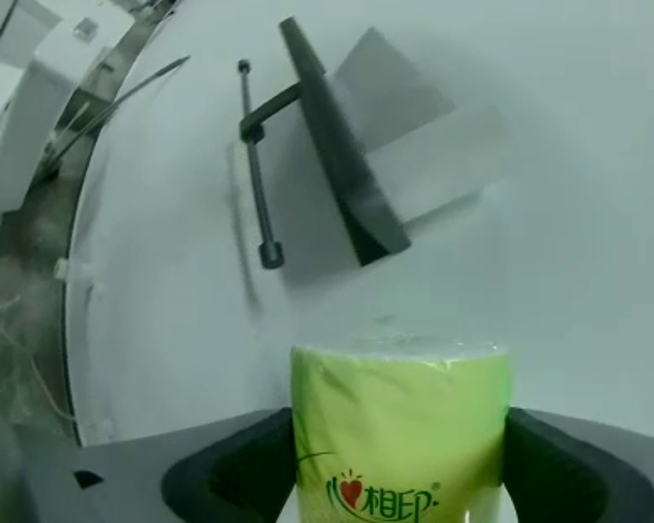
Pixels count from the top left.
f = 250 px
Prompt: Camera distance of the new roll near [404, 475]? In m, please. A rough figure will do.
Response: 0.05

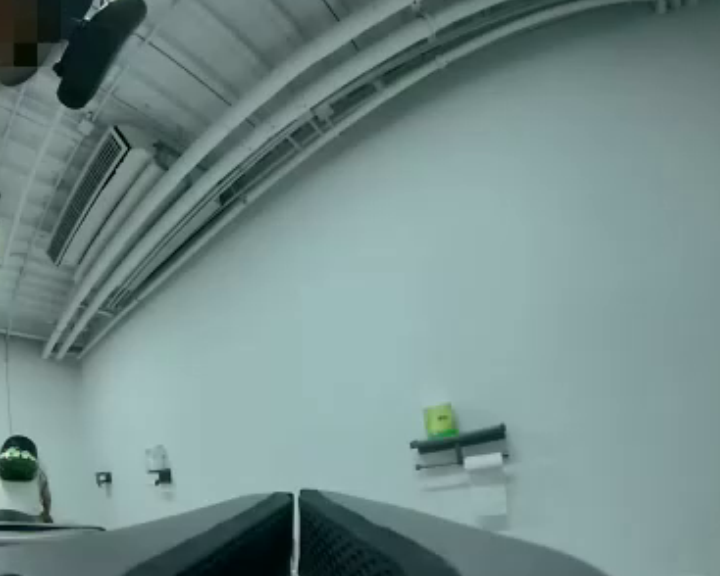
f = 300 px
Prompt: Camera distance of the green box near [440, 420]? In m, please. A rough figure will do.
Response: 0.84

